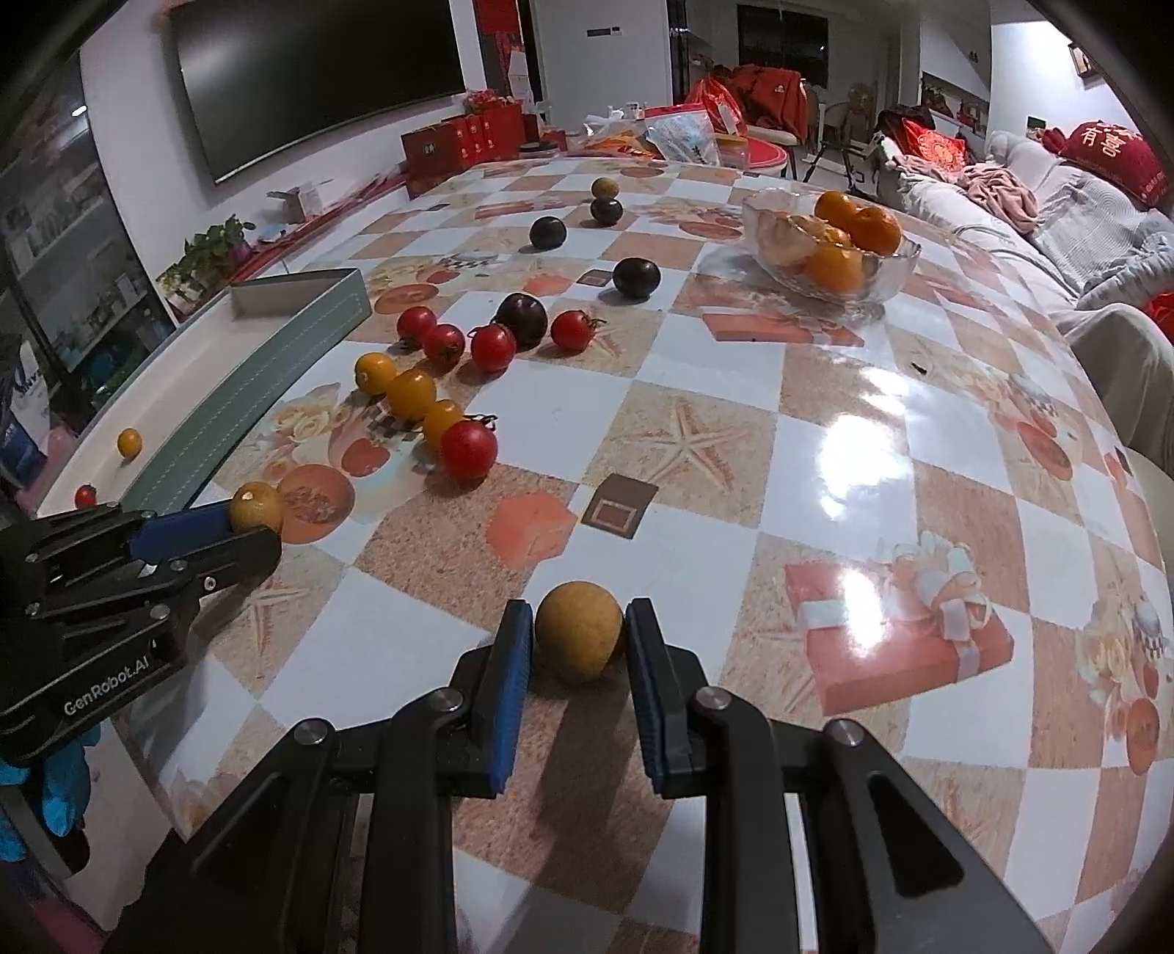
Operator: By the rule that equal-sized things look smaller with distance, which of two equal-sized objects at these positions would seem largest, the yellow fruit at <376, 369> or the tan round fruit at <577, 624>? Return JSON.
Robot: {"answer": "the tan round fruit"}
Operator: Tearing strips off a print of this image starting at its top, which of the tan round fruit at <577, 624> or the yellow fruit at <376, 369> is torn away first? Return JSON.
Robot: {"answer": "the yellow fruit"}
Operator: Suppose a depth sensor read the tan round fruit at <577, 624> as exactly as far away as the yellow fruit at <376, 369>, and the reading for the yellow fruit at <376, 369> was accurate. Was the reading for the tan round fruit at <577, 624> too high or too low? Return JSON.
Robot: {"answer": "too high"}
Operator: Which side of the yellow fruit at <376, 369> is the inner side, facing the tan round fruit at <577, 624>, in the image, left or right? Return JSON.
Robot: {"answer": "right"}
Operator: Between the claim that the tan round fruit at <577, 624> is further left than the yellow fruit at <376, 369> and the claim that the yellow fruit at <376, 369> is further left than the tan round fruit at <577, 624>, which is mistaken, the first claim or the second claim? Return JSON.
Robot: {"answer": "the first claim"}
